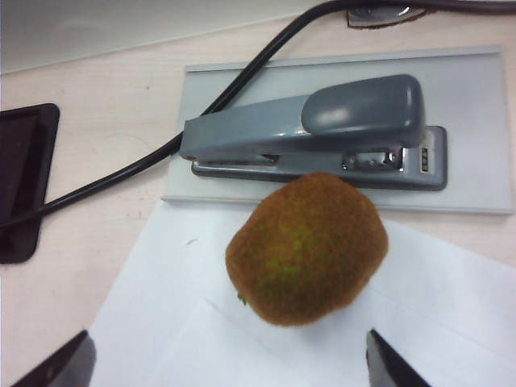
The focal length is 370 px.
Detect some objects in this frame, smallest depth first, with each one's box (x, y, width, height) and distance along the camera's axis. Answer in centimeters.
- brown fuzzy ball: [226, 173, 162, 153]; 14.0 cm
- gray stapler: [180, 74, 267, 116]; 14.4 cm
- white paper sheet: [90, 203, 426, 183]; 16.7 cm
- gray flat panel: [164, 47, 349, 167]; 19.0 cm
- shiny metal object: [347, 6, 80, 22]; 21.7 cm
- gray flat panel: [0, 0, 322, 73]; 25.8 cm
- black plastic tray: [0, 104, 60, 160]; 26.1 cm

